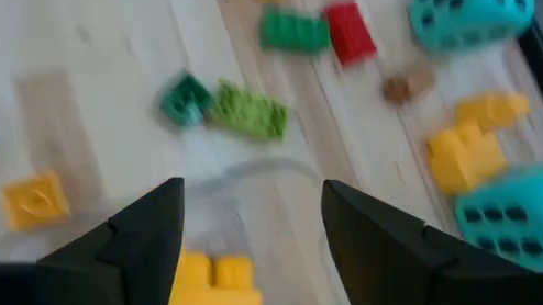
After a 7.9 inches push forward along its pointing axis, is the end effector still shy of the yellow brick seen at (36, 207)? no
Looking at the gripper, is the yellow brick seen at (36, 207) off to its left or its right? left
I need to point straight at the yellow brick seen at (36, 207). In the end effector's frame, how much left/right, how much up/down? 5.0 inches left and 2.6 inches down
